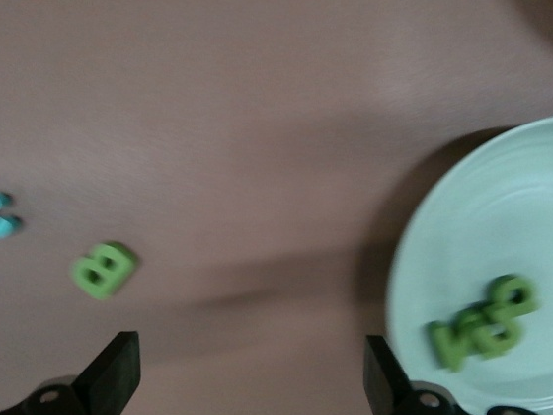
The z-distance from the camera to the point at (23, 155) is 215 mm.
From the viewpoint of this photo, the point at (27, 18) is 206 mm away.
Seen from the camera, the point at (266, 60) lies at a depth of 213 mm.
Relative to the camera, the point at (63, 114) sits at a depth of 213 mm.
